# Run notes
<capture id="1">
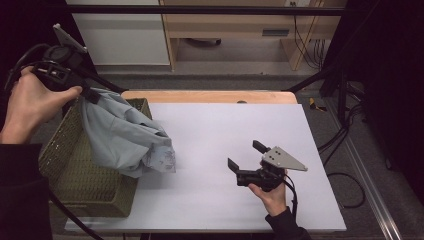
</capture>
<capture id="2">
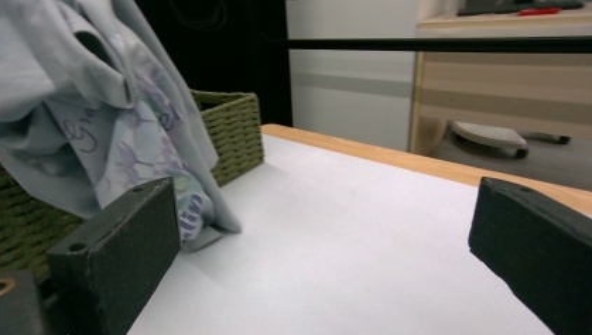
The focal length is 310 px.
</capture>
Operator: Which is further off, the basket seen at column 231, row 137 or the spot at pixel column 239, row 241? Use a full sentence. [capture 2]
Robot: The farther one is the basket seen at column 231, row 137.
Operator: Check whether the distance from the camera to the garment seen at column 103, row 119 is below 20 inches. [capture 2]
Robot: Yes.
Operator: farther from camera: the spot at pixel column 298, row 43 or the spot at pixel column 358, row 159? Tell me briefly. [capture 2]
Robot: That's the spot at pixel column 298, row 43.
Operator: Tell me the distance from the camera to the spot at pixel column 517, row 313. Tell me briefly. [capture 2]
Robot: The depth is 9.7 inches.
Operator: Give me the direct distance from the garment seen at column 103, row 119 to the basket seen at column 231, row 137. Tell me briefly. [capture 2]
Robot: approx 8.5 inches
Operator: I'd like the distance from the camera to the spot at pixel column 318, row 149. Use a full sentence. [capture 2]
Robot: The spot at pixel column 318, row 149 sits about 21.9 inches away.
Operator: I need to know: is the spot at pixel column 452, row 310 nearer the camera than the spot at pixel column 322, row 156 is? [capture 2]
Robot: Yes.
